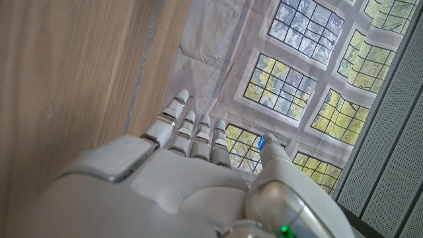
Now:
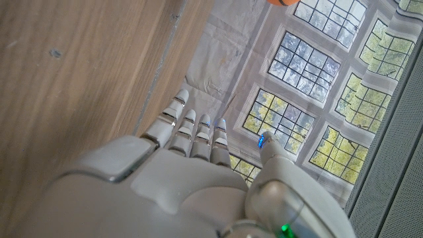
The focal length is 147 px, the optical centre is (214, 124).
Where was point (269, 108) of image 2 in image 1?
[270, 74]
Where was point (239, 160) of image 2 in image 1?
[241, 130]
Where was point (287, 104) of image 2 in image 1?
[289, 68]
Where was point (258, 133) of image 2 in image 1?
[259, 101]
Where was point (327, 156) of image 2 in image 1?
[328, 119]
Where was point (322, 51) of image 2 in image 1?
[326, 6]
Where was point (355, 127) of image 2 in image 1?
[356, 88]
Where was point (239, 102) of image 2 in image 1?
[239, 69]
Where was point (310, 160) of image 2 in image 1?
[312, 125]
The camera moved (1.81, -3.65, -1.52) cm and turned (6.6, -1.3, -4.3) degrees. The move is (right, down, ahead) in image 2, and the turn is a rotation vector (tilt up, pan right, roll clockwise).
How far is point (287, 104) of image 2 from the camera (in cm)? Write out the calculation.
In image 1: (289, 68)
Lens distortion: small, but non-square pixels can throw off triangulation
Estimated depth ~ 60.3 cm
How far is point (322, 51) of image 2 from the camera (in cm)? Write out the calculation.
In image 1: (326, 6)
Lens distortion: small, but non-square pixels can throw off triangulation
Estimated depth ~ 59.7 cm
